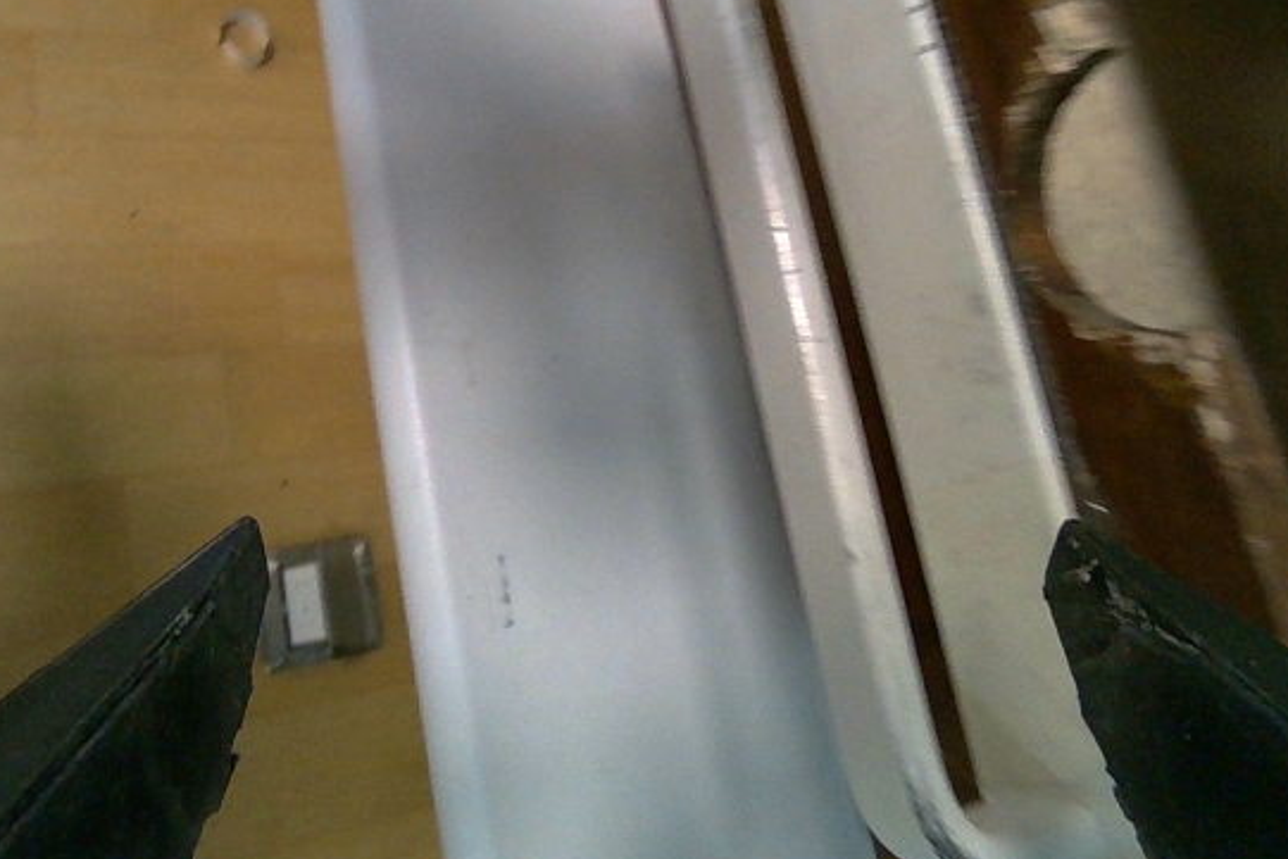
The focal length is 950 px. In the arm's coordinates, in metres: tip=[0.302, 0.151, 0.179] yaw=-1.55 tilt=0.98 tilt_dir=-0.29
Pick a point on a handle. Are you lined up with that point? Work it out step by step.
Handle: pixel (1008, 841)
Spot straight below the gripper: (301, 643)
Error right in the picture: about 0.064 m
Error up in the picture: about -0.031 m
Picture right, in the arm's axes = (cos(yaw), sin(yaw)) = (cos(-1.55), sin(-1.55)) = (0.021, -1.000)
Picture up, in the arm's axes = (-sin(yaw), cos(yaw)) = (1.000, 0.021)
Move = error right * picture right + error up * picture up = 0.064 * (0.021, -1.000) + (-0.031) * (1.000, 0.021) = (-0.030, -0.065) m
New position = tip + move = (0.302, 0.151) + (-0.030, -0.065) = (0.272, 0.086) m
Distance to move = sqrt((-0.030)^2 + (-0.065)^2) = 0.072 m
Lined up (within 0.02 m)? 0.072 >= 0.02, so no
